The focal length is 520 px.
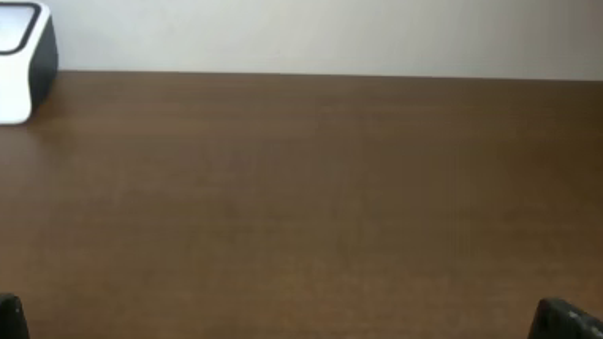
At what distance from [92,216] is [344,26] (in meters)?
0.364

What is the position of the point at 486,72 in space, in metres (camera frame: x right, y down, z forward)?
(0.231, -0.123, 0.647)

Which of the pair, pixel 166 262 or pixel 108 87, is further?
pixel 108 87

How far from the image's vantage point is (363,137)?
0.508 m

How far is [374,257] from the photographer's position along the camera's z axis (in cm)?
36.4

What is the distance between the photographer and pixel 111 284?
1.071ft

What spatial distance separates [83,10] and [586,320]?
59.9 cm

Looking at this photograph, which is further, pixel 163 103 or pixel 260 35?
pixel 260 35

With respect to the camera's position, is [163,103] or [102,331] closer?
[102,331]

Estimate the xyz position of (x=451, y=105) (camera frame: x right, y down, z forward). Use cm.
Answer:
(16.8, -7.3, 58.1)

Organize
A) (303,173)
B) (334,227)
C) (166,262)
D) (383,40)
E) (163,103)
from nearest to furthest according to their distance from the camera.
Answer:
(166,262), (334,227), (303,173), (163,103), (383,40)

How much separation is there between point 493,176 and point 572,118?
18.0cm

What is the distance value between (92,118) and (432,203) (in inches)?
13.20

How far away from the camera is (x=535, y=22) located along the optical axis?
61.6cm

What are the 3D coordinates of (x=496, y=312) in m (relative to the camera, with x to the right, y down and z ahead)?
(0.121, 0.088, 0.331)

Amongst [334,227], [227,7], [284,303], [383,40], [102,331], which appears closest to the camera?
[102,331]

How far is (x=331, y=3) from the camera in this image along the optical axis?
58.3 cm

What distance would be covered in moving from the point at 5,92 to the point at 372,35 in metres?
0.401

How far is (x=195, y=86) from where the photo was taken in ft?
1.902

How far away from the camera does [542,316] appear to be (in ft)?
0.314

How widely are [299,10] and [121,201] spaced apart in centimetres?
31.3

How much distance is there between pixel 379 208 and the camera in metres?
0.412

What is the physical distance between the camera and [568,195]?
44.7 cm
